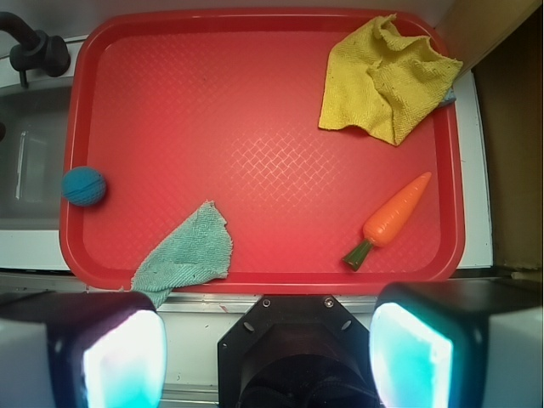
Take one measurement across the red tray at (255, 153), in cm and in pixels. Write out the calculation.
Actual size ≈ 47.1 cm
Edge pixels: (65, 149), (458, 153)
Size in pixels = √((458 − 65)² + (153 − 149)²) = 393 px
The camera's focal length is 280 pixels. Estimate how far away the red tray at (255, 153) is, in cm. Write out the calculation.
Distance = focal length × actual size / size in pixels = 280 × 47.1 / 393 = 33.6 cm
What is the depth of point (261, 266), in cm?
32.3
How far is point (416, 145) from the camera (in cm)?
33.4
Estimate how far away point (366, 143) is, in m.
0.336
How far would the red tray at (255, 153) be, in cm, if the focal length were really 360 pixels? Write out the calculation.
Distance = focal length × actual size / size in pixels = 360 × 47.1 / 393 = 43.1 cm
